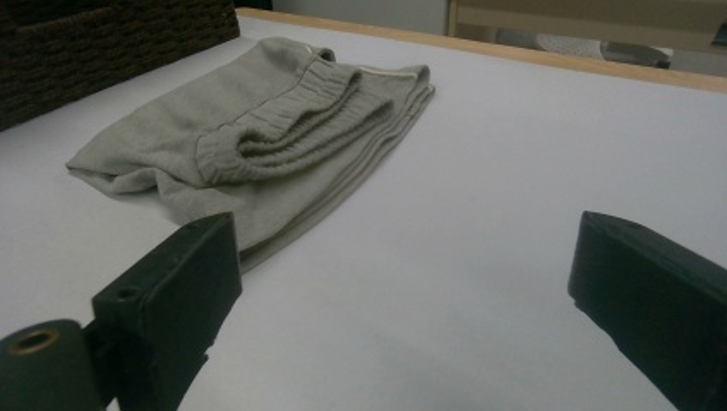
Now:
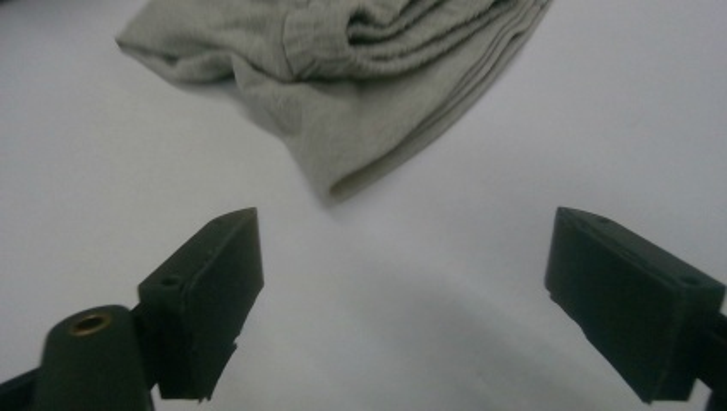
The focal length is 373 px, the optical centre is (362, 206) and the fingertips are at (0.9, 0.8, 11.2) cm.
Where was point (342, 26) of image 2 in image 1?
[232, 144]
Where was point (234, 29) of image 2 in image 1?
[160, 151]
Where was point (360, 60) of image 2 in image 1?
[250, 167]
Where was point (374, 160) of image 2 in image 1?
[261, 241]
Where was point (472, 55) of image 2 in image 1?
[349, 157]
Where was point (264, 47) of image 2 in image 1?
[183, 162]
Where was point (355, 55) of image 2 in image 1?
[245, 164]
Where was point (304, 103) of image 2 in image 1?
[207, 202]
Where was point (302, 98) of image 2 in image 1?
[206, 198]
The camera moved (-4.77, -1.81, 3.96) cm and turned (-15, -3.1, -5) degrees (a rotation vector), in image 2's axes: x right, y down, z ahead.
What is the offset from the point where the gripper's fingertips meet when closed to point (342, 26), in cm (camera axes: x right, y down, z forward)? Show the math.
Same point in image 1: (232, 144)
Lens distortion: small
Corrected for the turn = (232, 144) rotated by (15, 3.1, 5) degrees = (255, 27)
Disparity in x = 255 − 342 = -87 px
Pixels from centre = 255 − 362 = -107 px
Depth = (focal length × move right − pixels from centre × move ahead) / disparity = (373 × (-4.77) − (-107) × 3.96) / (-87) = (-1779.21 − (-423.72)) / (-87) = -1355.49 / (-87) = 15.6 cm
Right of the camera = (x − centre x) × depth / focal length = (342 − 362) × 15.6 / 373 = -0.8 cm
Down from the camera = (y − centre y) × depth / focal length = (26 − 206) × 15.6 / 373 = -7.5 cm
Offset = (right, down, depth) − fingertips = (-0.8, -7.5, 15.6) − (0.9, 0.8, 11.2) = (-1.7, -8.3, 4.4) cm
If I closed now, would that point be between the fingertips? no
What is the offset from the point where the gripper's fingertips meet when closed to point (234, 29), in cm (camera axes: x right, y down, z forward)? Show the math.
Same point in image 1: (160, 151)
Lens distortion: small
Corrected for the turn = (160, 151) rotated by (15, 3.1, 5) degrees = (180, 30)
Disparity in x = 180 − 234 = -54 px
Pixels from centre = 180 − 362 = -182 px
Depth = (focal length × move right − pixels from centre × move ahead) / disparity = (373 × (-4.77) − (-182) × 3.96) / (-54) = (-1779.21 − (-720.72)) / (-54) = -1058.49 / (-54) = 19.6 cm
Right of the camera = (x − centre x) × depth / focal length = (234 − 362) × 19.6 / 373 = -6.7 cm
Down from the camera = (y − centre y) × depth / focal length = (29 − 206) × 19.6 / 373 = -9.3 cm
Offset = (right, down, depth) − fingertips = (-6.7, -9.3, 19.6) − (0.9, 0.8, 11.2) = (-7.6, -10.1, 8.4) cm
If I closed now, would that point be between the fingertips? no
